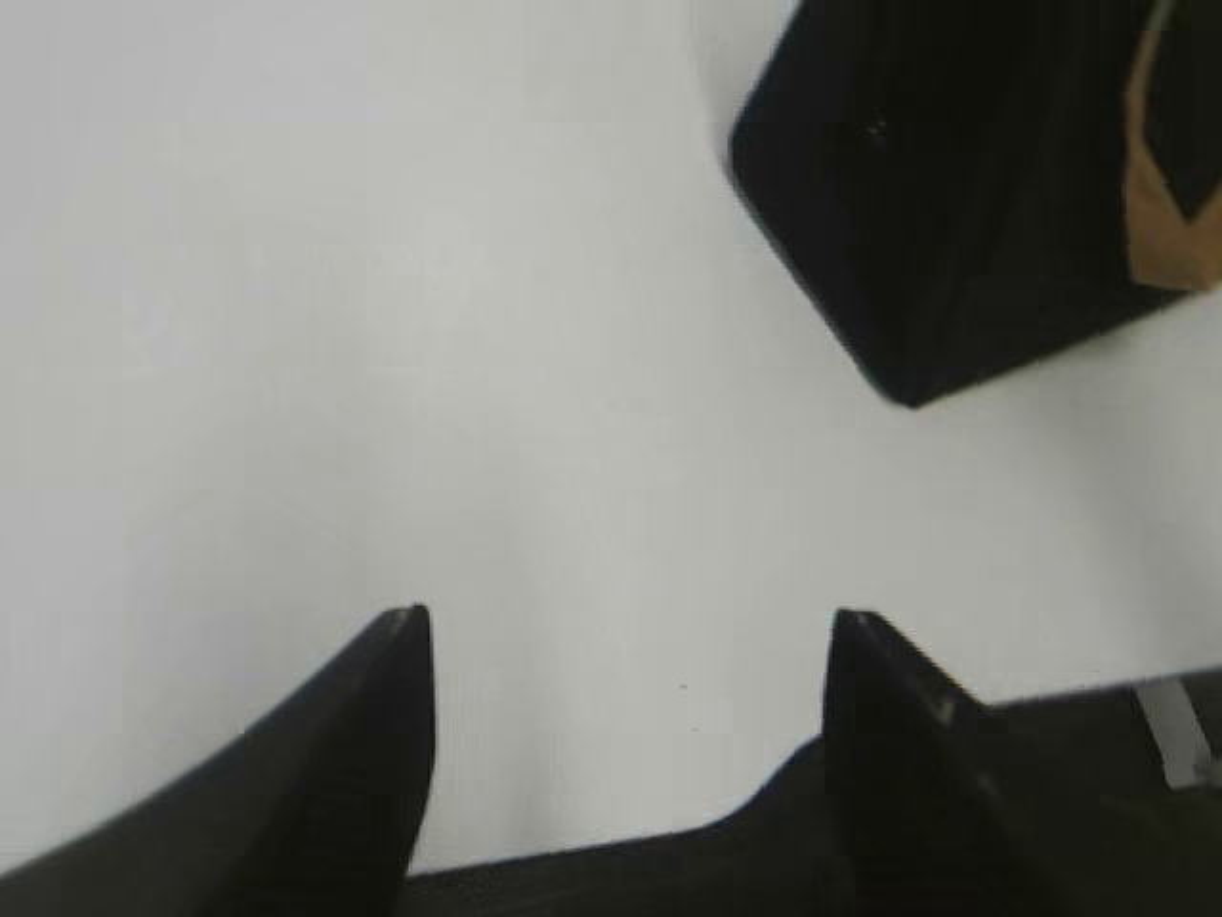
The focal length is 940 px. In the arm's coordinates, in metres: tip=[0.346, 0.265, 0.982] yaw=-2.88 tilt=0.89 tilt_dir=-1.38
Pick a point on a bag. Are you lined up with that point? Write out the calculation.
Bag: pixel (955, 213)
Going straight down, the gripper lands at: (564, 837)
Gap right in the picture: about 0.121 m
Gap up in the picture: about 0.187 m
Picture right, in the arm's axes = (cos(yaw), sin(yaw)) = (cos(-2.88), sin(-2.88)) = (-0.966, -0.259)
Picture up, in the arm's axes = (-sin(yaw), cos(yaw)) = (0.259, -0.966)
Move = gap right * picture right + gap up * picture up = 0.121 * (-0.966, -0.259) + 0.187 * (0.259, -0.966) = (-0.068, -0.212) m
New position = tip + move = (0.346, 0.265) + (-0.068, -0.212) = (0.278, 0.053) m
Length of the move = sqrt((-0.068)^2 + (-0.212)^2) = 0.223 m
Lined up (within 0.02 m)? 0.223 >= 0.02, so no
